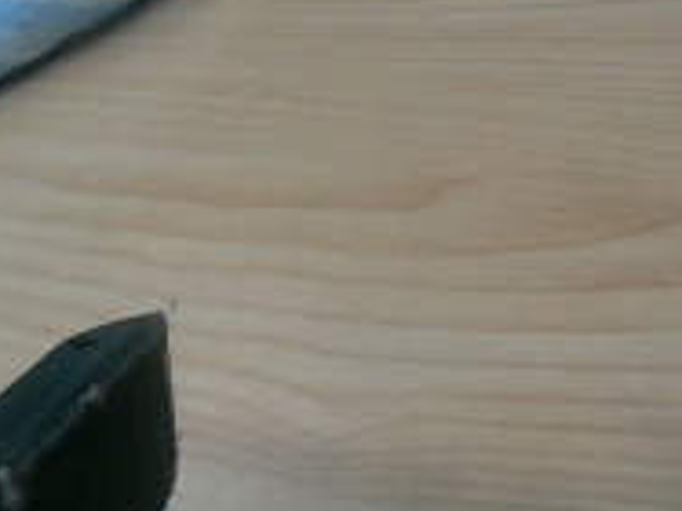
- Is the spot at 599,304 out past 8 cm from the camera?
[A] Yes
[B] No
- [A] Yes
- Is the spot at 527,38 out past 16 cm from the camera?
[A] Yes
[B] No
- [A] Yes
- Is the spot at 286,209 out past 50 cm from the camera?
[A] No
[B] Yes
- [A] No
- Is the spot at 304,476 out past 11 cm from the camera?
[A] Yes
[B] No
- [A] Yes
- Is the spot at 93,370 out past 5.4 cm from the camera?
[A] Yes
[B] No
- [A] Yes
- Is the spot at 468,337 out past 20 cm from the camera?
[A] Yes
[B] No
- [B] No
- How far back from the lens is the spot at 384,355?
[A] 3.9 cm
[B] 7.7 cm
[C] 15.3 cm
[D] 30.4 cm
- [C] 15.3 cm
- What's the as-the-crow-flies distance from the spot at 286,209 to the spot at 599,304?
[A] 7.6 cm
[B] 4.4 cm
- [A] 7.6 cm
